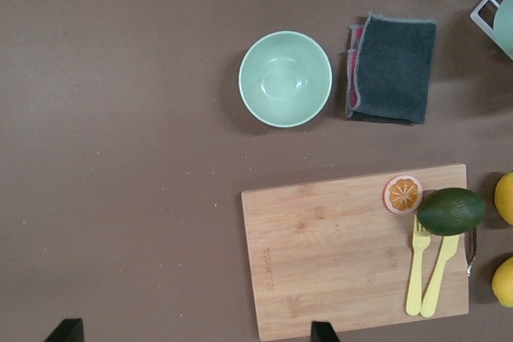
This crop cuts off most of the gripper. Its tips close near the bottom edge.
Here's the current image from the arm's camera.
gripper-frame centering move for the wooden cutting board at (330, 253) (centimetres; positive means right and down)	17.0, 8.0
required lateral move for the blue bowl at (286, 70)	right
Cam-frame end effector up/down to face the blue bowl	up
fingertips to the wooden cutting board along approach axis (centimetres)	39.9
